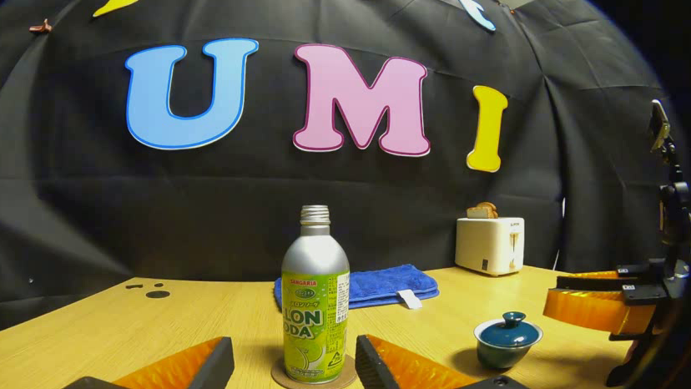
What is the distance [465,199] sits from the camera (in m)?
0.61

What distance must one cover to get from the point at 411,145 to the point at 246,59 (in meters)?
0.41

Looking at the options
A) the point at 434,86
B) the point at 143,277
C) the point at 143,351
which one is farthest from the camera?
the point at 434,86

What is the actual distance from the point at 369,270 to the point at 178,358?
1.606ft

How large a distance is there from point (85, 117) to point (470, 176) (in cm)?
93.7

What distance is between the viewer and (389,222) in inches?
21.99

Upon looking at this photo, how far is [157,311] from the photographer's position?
0.29 metres

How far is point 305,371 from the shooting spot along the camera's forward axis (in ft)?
0.60

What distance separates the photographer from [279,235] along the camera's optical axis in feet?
1.63

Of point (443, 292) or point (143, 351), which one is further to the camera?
point (443, 292)

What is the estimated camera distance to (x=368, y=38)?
1.783ft

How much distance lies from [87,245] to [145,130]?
327 millimetres

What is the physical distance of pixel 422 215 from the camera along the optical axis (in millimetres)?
581

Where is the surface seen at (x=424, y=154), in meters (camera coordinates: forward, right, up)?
(0.572, 0.177, 0.101)

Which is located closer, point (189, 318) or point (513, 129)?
point (189, 318)

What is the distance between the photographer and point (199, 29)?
1.433 feet

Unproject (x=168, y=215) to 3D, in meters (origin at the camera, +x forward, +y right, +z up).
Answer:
(0.436, -0.344, -0.041)

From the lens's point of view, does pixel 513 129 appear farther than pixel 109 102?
Yes

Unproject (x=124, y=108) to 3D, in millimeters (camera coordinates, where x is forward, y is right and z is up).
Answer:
(396, -451, 229)

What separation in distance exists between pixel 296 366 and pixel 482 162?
0.65 meters

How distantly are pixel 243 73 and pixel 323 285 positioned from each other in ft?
1.60

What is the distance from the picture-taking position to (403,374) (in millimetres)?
93

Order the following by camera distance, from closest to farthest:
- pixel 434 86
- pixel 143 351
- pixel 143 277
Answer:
pixel 143 351, pixel 143 277, pixel 434 86
